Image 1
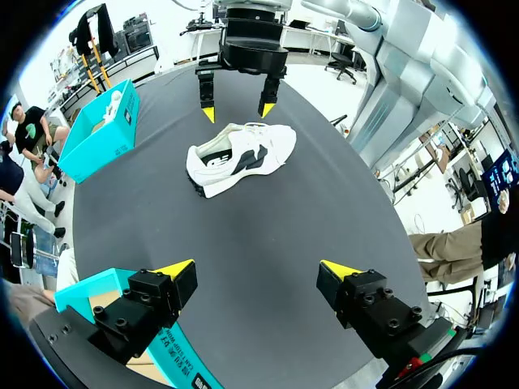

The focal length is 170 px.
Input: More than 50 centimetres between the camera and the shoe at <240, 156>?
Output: Nope.
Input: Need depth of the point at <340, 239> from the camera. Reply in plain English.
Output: Depth: 36.4 centimetres.
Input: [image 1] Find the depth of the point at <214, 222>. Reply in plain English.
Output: Roughly 36.4 centimetres.
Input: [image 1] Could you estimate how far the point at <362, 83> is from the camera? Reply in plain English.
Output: Somewhere near 241.9 centimetres.
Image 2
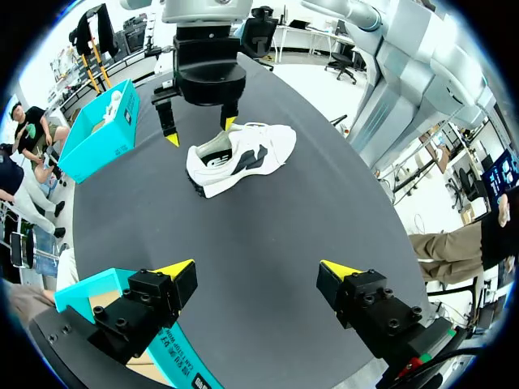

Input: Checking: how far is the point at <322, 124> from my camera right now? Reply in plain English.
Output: Roughly 52.4 centimetres.
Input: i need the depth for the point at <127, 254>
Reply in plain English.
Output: Somewhere near 31.0 centimetres.
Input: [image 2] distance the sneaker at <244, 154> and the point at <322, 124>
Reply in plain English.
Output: About 35.1 centimetres.
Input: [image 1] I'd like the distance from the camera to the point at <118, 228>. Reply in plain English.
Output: Estimated at 33.2 centimetres.
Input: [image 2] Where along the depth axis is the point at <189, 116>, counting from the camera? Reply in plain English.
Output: That's 50.1 centimetres.
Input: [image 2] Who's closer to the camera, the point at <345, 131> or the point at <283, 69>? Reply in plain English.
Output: Should be the point at <345, 131>.
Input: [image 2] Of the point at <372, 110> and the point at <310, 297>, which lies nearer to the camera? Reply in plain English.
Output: Should be the point at <310, 297>.
